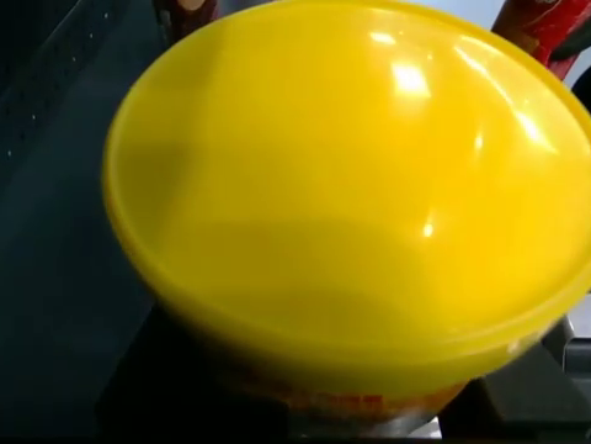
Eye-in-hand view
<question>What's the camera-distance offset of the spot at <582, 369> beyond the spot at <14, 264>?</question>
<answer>~0.11 m</answer>
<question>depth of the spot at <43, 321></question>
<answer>~0.27 m</answer>
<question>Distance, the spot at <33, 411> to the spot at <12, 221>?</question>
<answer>~0.16 m</answer>
